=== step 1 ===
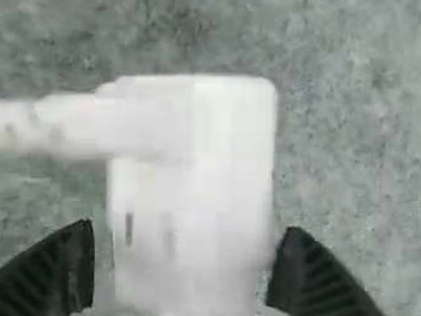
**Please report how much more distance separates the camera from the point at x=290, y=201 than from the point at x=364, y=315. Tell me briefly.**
Depth difference is 6.7 cm.

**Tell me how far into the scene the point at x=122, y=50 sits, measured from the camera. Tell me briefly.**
Around 15.2 cm.

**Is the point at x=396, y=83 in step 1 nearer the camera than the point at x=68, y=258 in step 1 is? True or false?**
false

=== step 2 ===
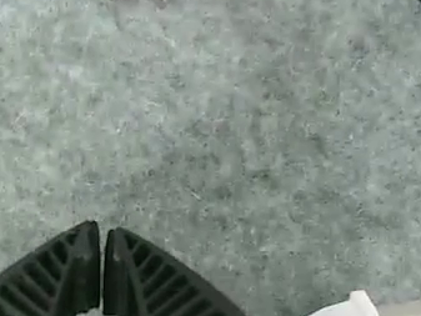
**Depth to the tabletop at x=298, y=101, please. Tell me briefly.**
The tabletop at x=298, y=101 sits about 17.6 cm away.

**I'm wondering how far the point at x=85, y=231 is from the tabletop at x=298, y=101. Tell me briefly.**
My estimate is 8.1 cm.

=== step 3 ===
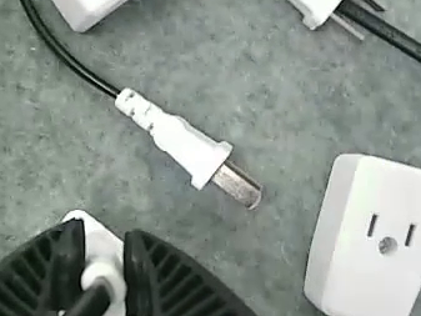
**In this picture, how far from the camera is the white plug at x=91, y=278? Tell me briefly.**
Maybe 12.1 cm.

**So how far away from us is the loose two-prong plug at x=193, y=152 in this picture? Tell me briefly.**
Depth: 17.1 cm.

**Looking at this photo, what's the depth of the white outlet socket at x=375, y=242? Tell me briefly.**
The camera is 17.6 cm from the white outlet socket at x=375, y=242.

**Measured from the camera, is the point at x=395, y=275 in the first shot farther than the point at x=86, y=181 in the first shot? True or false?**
true

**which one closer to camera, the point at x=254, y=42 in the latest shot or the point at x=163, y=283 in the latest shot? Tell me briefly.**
The closer one is the point at x=163, y=283 in the latest shot.

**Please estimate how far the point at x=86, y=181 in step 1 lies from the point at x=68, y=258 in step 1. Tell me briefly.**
I'd say 4.3 cm.

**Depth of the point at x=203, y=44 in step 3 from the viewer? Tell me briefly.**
Depth: 19.4 cm.

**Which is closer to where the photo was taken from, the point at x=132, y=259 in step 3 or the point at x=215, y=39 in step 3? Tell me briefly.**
Going with the point at x=132, y=259 in step 3.

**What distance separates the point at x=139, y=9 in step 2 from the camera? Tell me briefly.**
Somewhere near 16.8 cm.

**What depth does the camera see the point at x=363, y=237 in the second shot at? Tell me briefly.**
Depth: 17.7 cm.

